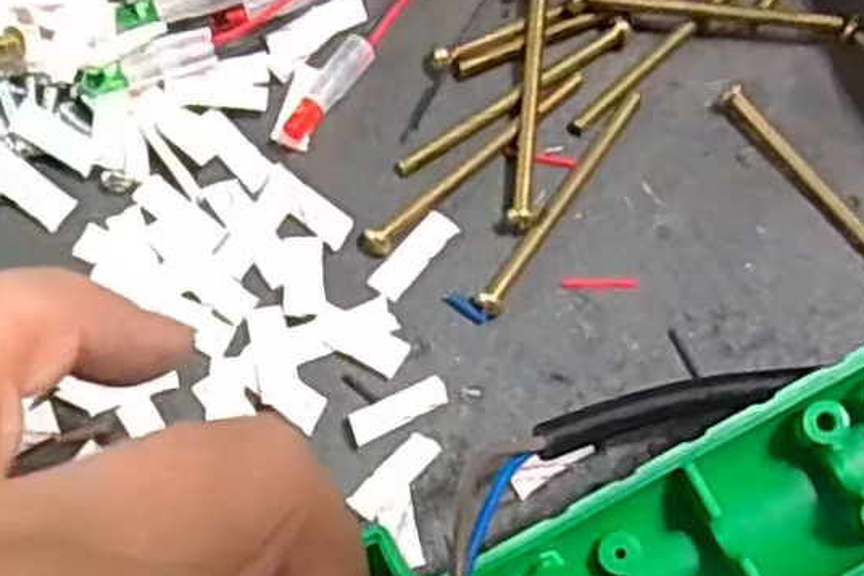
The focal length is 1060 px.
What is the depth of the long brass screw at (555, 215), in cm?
21.4
